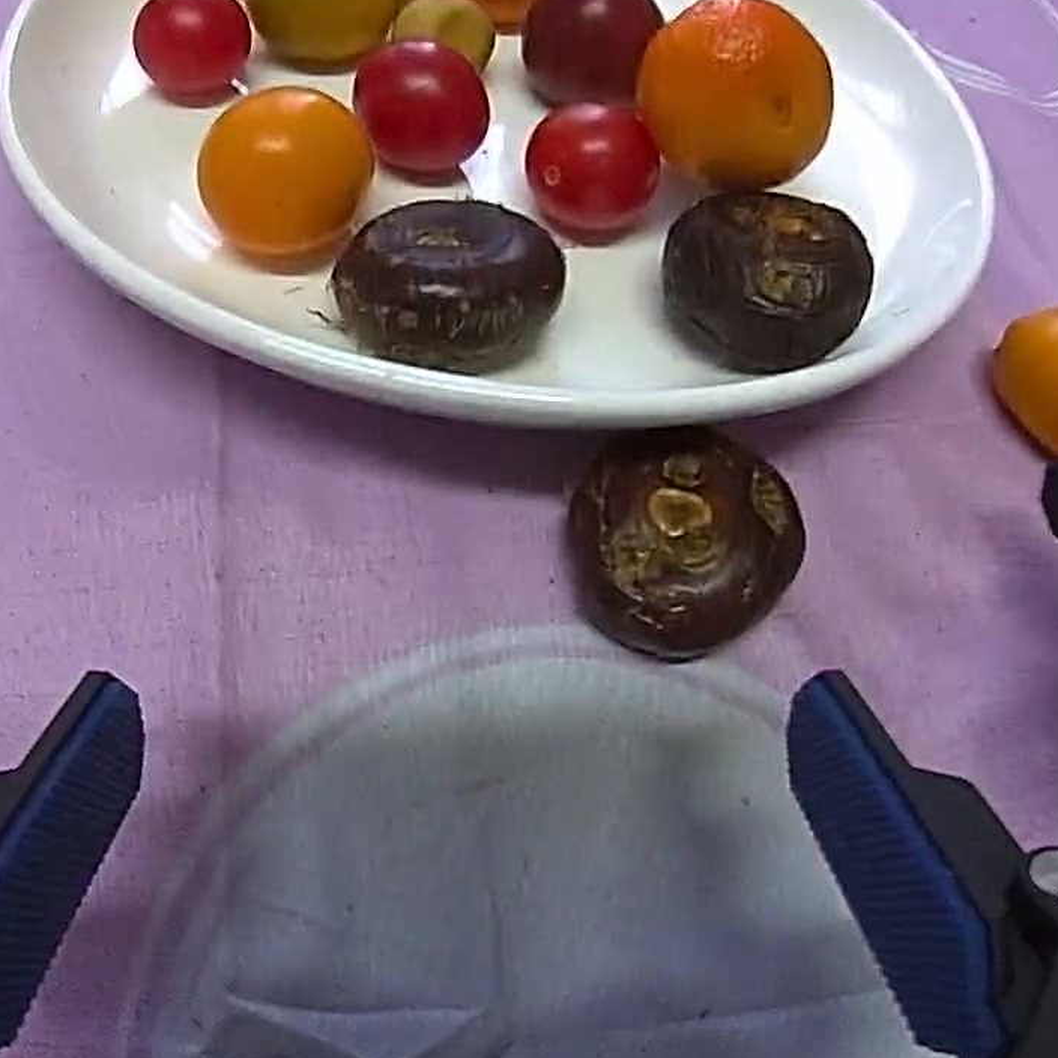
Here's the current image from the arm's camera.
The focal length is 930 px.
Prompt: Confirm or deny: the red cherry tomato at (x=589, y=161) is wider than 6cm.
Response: no

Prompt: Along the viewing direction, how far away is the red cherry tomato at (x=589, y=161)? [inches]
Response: 7.5

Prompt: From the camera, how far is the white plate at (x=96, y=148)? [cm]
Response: 20.1

